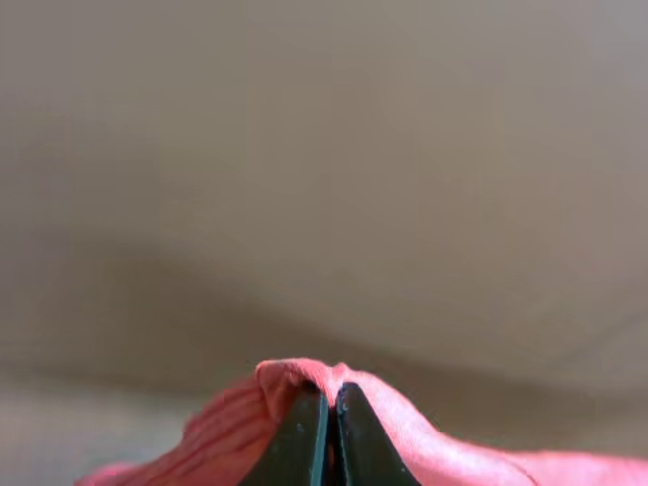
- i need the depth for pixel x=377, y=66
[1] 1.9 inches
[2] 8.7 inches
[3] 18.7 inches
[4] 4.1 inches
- [2] 8.7 inches
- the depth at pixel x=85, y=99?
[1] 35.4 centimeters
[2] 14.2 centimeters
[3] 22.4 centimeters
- [3] 22.4 centimeters
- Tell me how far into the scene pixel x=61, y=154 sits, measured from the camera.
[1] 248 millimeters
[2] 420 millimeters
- [1] 248 millimeters
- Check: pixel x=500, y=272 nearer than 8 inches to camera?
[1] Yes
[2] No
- [2] No
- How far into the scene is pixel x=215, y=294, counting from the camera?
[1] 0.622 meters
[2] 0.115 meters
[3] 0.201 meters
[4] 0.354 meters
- [4] 0.354 meters
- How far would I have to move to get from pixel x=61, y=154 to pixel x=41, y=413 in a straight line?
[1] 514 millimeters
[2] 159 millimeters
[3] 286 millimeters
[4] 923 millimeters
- [3] 286 millimeters
